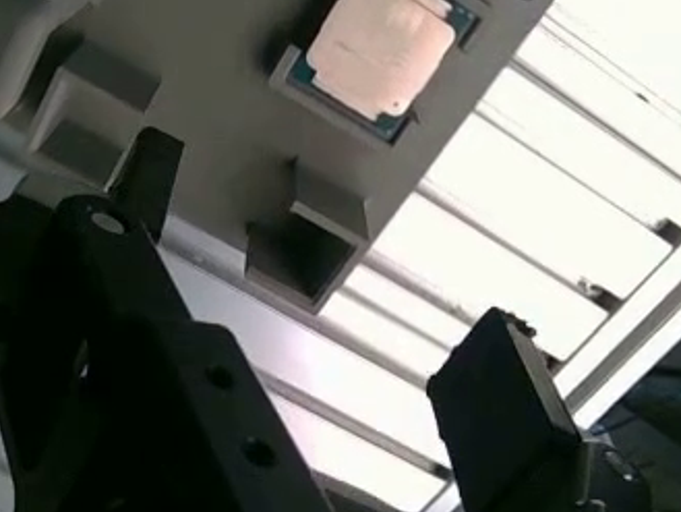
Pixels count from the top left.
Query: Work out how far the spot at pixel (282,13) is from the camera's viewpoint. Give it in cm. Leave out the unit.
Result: 30.4
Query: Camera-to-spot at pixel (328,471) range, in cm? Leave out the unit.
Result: 41.1
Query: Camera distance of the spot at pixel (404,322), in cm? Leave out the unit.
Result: 37.5
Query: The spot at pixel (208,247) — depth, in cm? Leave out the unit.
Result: 35.4
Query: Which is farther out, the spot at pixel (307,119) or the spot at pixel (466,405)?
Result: spot at pixel (307,119)
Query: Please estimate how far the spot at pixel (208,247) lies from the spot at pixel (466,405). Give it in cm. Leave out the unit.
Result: 22.7
